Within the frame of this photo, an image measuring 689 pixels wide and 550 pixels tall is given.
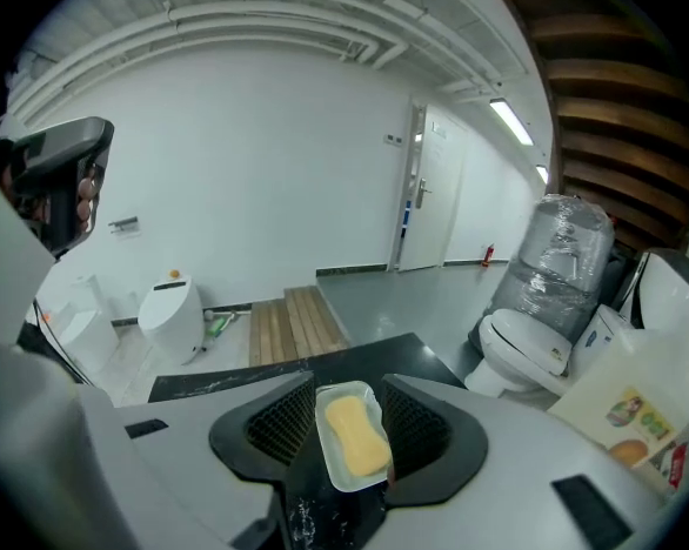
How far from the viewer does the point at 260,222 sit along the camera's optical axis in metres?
1.488

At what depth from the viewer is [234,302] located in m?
1.687

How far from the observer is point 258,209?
1438mm

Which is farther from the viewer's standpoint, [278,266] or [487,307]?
[278,266]

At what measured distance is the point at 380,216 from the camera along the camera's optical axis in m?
1.889

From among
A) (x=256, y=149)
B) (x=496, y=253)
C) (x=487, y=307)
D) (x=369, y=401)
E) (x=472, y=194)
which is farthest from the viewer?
(x=496, y=253)

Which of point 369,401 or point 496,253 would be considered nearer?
point 369,401

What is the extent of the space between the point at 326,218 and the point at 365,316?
1001mm

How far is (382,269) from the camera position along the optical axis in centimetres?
220.7

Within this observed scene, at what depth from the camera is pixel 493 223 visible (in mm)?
2618

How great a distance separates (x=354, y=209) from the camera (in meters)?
1.756

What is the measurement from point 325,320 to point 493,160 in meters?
3.372

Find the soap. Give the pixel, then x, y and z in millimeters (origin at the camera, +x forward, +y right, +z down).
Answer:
(356, 434), at (156, 13, 179)

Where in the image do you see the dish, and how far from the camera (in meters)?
[328,403], 0.190 meters

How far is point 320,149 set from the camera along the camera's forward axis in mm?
1404

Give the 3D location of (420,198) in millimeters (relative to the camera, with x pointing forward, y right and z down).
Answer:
(1854, 854, -885)

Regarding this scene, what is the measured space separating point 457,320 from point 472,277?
4.267ft

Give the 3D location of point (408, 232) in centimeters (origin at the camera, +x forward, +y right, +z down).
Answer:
(201.4, 75.5, -51.5)

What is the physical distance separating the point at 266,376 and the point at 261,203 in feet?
5.056
